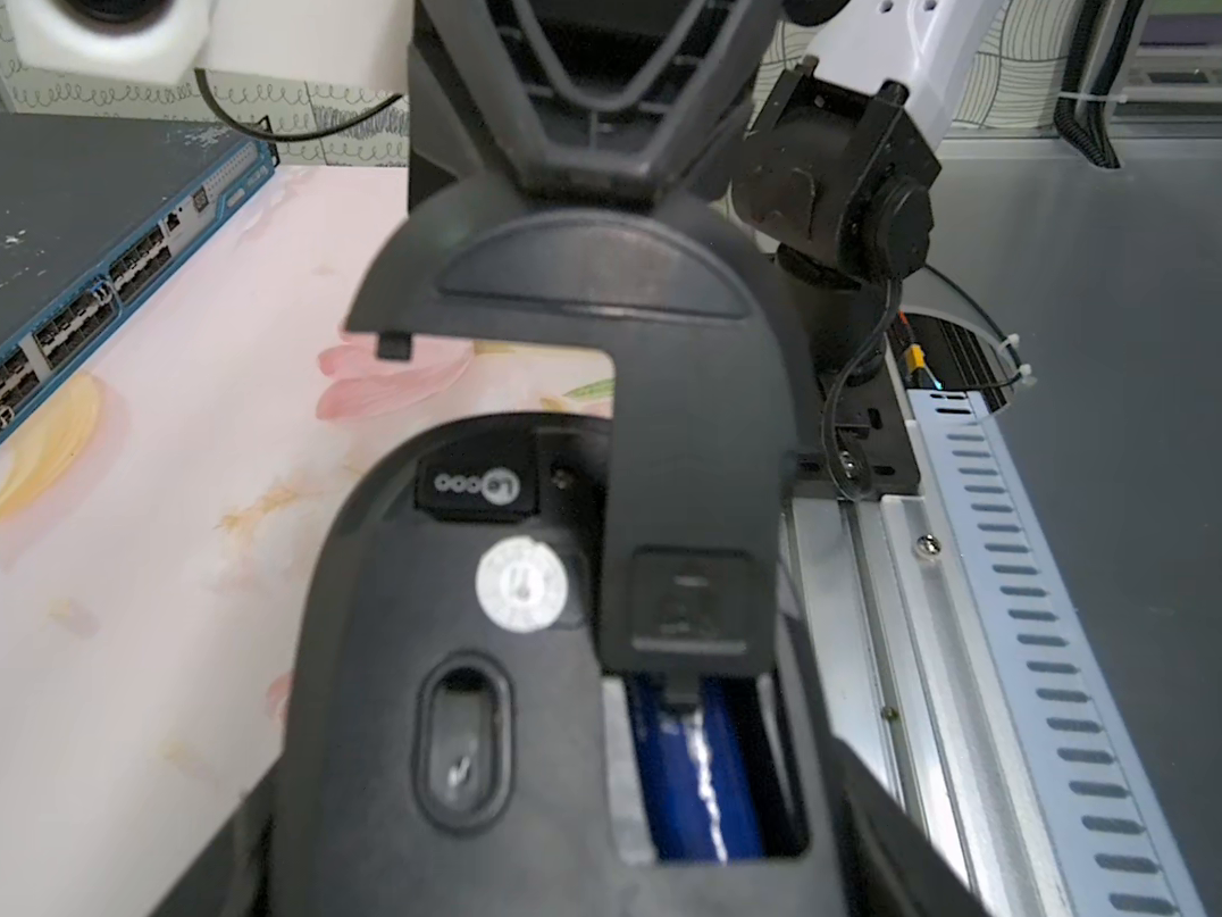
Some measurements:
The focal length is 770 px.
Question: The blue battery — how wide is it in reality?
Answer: 10 mm

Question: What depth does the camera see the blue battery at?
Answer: 70 mm

